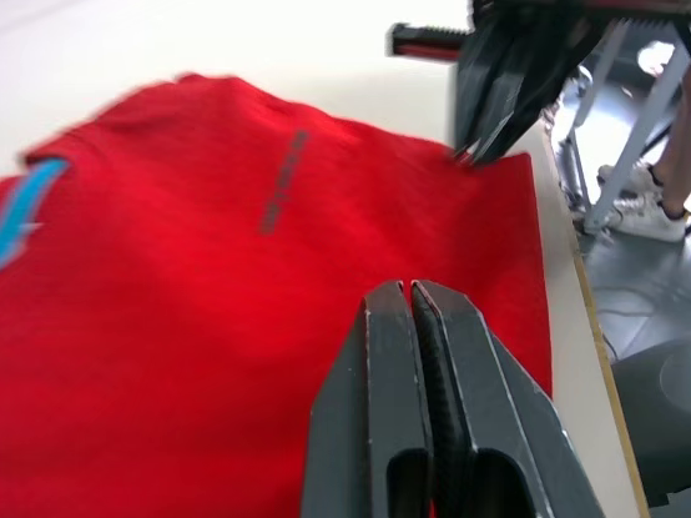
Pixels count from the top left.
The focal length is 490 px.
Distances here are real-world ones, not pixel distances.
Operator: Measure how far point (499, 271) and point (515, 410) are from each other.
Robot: Going straight from point (499, 271) to point (515, 410) covers 5.2 inches.
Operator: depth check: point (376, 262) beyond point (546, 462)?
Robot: yes
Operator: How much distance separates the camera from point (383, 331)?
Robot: From where the picture was taken, point (383, 331) is about 2.8 inches away.
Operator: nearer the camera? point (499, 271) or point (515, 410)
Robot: Weighing point (499, 271) against point (515, 410) for camera distance, the nearer is point (515, 410).
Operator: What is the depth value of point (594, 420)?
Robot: From the viewpoint of this photo, point (594, 420) is 6.4 inches away.
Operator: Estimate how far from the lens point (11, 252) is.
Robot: The depth of point (11, 252) is 7.3 inches.
